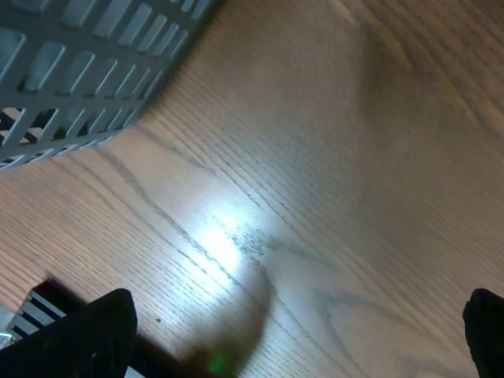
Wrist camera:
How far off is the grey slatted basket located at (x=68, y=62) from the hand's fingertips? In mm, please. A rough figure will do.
~164 mm
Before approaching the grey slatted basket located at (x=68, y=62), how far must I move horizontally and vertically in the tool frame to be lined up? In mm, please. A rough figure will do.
left: 112 mm and up: 55 mm
